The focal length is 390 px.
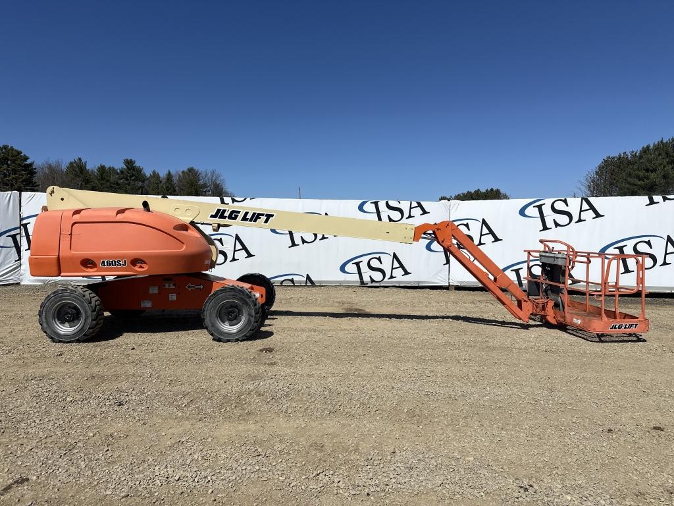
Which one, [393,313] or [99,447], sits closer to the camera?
[99,447]

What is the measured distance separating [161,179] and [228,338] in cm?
5317

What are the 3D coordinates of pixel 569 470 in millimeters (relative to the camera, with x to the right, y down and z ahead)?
(1833, 1714, 3086)

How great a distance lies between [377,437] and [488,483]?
3.22ft

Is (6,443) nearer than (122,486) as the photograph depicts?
No

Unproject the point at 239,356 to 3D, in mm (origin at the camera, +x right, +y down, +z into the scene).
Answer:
(-1386, 1480, 5590)

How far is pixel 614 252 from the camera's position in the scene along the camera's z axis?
11.3 metres

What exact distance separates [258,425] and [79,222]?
14.8ft

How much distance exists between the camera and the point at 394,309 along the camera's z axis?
9.15 meters

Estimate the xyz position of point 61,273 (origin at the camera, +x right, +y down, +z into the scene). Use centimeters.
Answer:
(-426, 31, 606)

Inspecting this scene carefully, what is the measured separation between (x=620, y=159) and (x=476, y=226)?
36298 mm

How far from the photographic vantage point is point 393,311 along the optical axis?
29.3 feet

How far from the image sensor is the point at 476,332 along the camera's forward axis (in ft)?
23.5

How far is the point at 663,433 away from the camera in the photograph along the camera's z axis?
3660mm

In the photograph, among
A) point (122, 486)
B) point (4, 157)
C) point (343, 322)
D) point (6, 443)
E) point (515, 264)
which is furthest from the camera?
point (4, 157)

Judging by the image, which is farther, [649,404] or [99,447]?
[649,404]

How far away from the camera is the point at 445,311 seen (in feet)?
29.8

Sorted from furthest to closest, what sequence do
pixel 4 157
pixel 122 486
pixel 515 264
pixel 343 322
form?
1. pixel 4 157
2. pixel 515 264
3. pixel 343 322
4. pixel 122 486

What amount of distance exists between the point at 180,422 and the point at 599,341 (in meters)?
6.59

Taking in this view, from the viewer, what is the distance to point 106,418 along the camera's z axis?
381 centimetres

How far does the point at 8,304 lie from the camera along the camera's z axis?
29.4 ft

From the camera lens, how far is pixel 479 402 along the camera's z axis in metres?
4.27

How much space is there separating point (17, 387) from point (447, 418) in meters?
4.79
